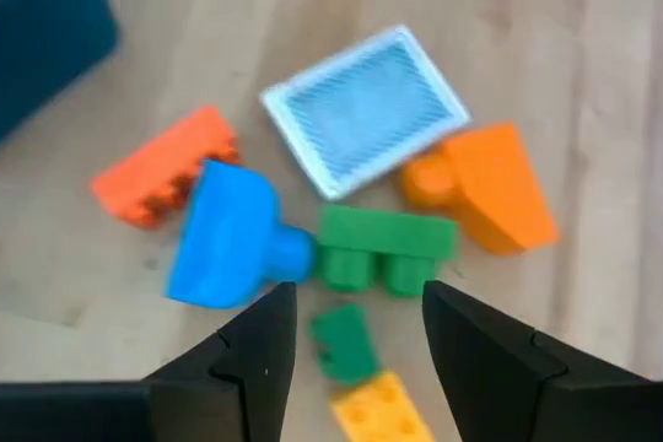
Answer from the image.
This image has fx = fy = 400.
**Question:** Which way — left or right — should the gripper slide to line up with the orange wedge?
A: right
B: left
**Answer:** A

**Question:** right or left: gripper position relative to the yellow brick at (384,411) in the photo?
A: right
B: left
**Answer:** B

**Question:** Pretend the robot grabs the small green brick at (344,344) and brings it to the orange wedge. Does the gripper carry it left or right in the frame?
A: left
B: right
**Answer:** B

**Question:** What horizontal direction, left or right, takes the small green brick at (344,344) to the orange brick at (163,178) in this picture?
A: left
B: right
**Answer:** A

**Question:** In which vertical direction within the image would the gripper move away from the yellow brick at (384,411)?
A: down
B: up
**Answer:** B

